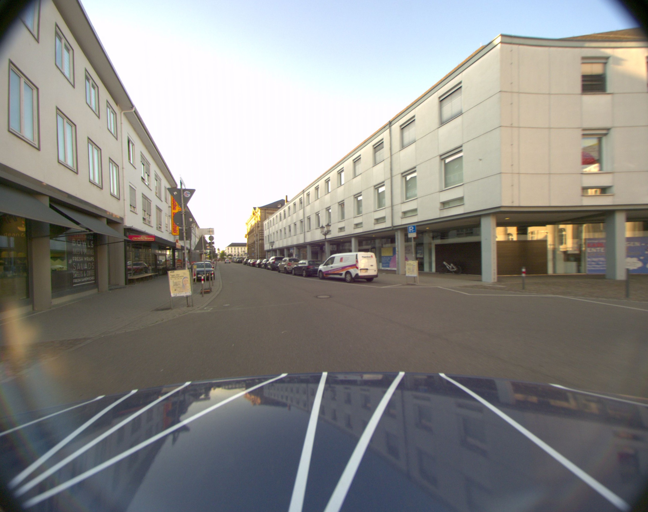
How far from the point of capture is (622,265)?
44.7ft

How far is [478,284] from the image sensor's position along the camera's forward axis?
1189 cm

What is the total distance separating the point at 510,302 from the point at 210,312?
1001cm

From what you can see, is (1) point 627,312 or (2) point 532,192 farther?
(2) point 532,192

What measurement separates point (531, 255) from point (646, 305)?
8019 millimetres

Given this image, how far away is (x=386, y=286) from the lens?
1210 cm

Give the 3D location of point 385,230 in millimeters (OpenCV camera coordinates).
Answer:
(4835, -2262, 18122)

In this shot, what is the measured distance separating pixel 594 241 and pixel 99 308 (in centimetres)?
2542

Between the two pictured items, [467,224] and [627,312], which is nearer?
[627,312]

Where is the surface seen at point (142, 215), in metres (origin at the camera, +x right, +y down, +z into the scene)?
(-14.48, -3.41, 18.04)

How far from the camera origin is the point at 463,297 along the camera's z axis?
8.54 meters

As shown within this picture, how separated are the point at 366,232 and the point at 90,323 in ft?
58.9

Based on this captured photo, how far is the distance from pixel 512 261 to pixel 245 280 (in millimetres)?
17804

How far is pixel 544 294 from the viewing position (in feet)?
29.4

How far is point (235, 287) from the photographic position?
1335cm

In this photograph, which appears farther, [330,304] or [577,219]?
[577,219]

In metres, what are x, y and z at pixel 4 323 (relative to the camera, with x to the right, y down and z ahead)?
(-9.10, 1.84, 6.45)

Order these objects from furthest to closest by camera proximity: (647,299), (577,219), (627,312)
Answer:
(577,219) → (647,299) → (627,312)

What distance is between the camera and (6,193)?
255 inches

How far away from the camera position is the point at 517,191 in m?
10.6

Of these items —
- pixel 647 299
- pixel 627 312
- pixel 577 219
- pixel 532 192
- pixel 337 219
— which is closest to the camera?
pixel 627 312

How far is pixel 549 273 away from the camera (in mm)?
14440

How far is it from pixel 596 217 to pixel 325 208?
2164 cm
